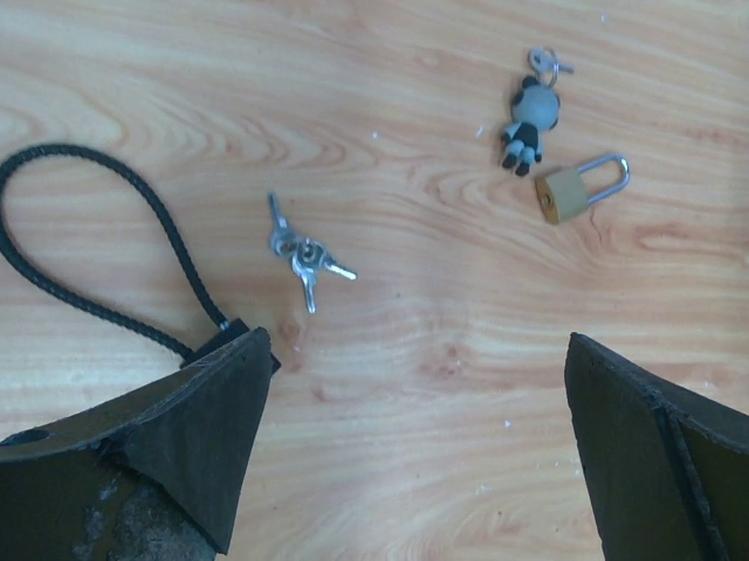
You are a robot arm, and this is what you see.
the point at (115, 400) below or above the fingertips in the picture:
below
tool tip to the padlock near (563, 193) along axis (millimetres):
154
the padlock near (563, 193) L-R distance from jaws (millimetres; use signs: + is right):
+86
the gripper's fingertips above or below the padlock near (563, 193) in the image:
below
